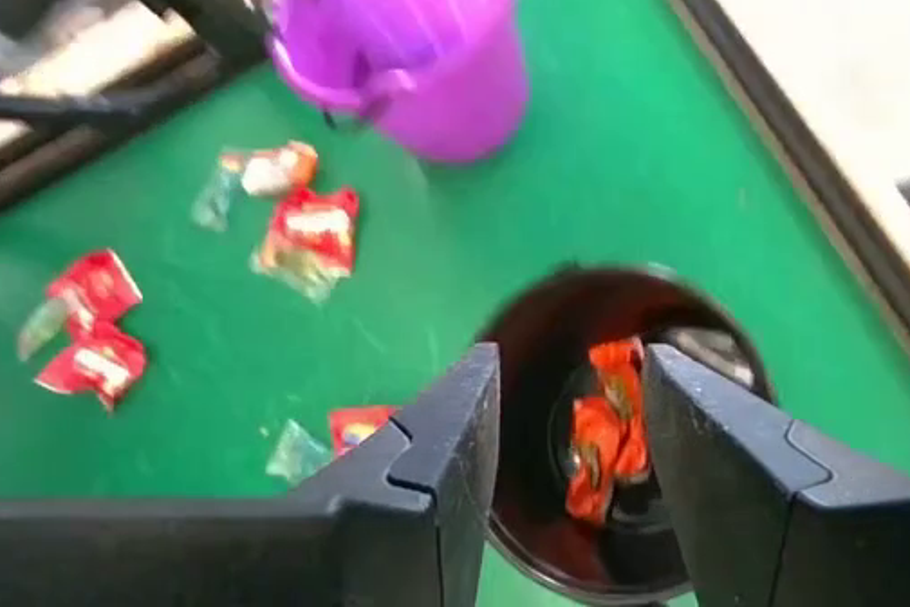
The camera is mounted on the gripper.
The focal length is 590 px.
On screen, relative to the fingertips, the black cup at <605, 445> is lower.
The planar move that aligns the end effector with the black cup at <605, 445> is 3.3 centimeters to the right and 15.1 centimeters down.
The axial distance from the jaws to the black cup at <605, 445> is 18.4 centimeters.
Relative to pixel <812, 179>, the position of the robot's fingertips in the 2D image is lower.
